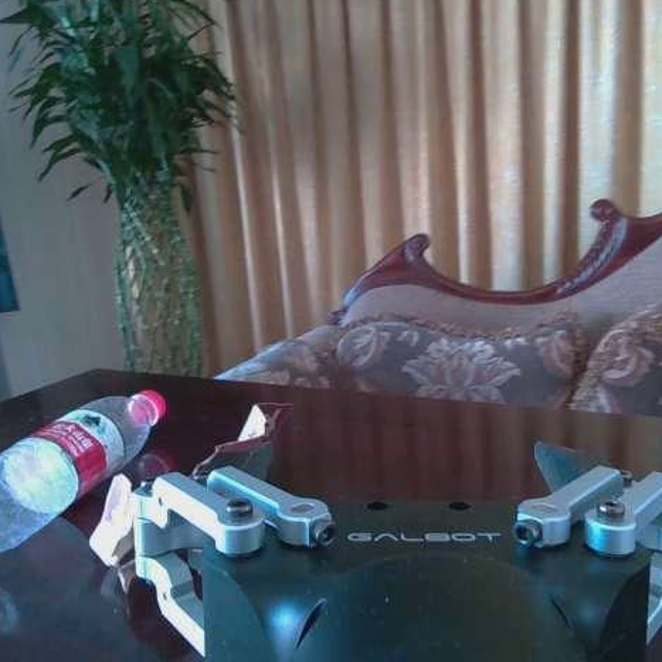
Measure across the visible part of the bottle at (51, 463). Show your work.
Physical span ≈ 5.8 cm
Edge pixels: (34, 434), (75, 502)
Span in the image = √((75 - 34)² + (502 - 434)²) = 79 px
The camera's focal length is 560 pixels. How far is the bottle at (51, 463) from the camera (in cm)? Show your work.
Distance = focal length · physical span / span in the image = 560 · 5.8 / 79 = 41.1 cm
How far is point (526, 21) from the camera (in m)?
2.003
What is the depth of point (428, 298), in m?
1.763
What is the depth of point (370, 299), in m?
1.824
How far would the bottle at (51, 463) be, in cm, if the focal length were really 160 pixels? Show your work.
Distance = focal length · physical span / span in the image = 160 · 5.8 / 79 = 11.7 cm
